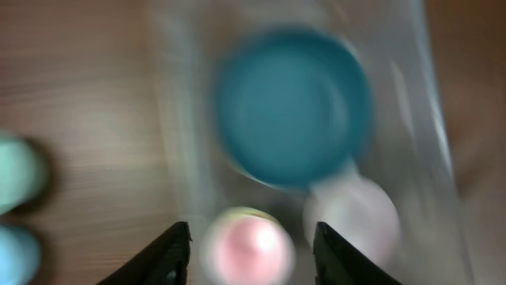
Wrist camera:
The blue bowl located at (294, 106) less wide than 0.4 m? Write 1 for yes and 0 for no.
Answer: 1
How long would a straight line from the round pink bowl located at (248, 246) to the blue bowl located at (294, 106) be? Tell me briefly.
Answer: The distance is about 0.204 m.
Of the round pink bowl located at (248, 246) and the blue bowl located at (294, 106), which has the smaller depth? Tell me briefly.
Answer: Should be the round pink bowl.
